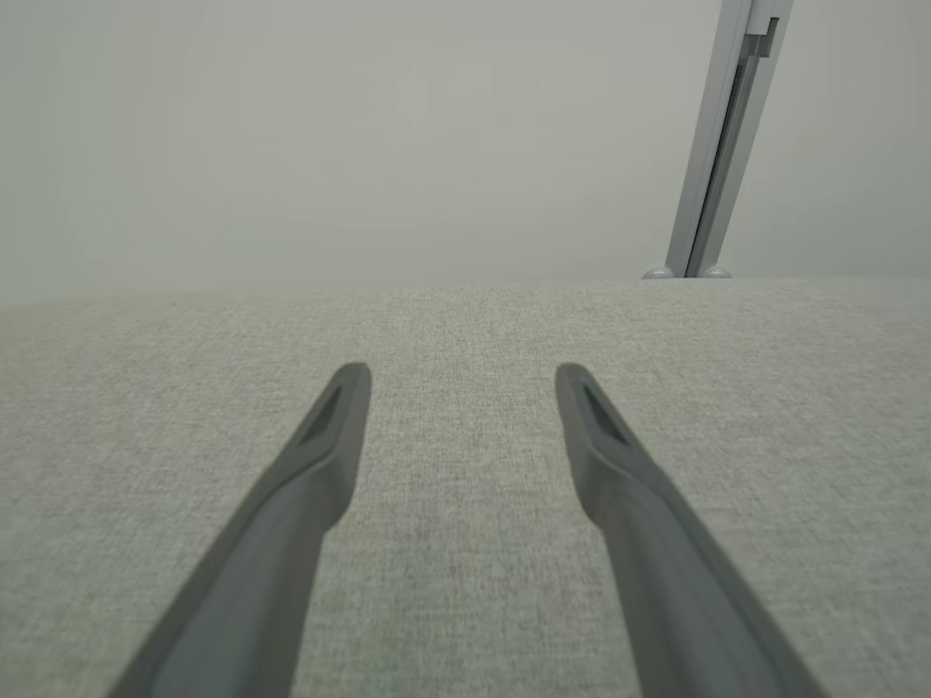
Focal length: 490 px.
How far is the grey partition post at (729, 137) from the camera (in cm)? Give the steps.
Physical span ~ 6.5 cm
Opposite edges: (695, 128), (752, 143)
Span in the image = sqrt((752 - 695)**2 + (143 - 128)**2) = 59 px
Distance from the camera = focal length * physical span / span in the image = 490 * 6.5 / 59 = 54.0 cm
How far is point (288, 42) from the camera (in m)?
0.453
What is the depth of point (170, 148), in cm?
50.5
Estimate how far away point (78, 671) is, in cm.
10.5
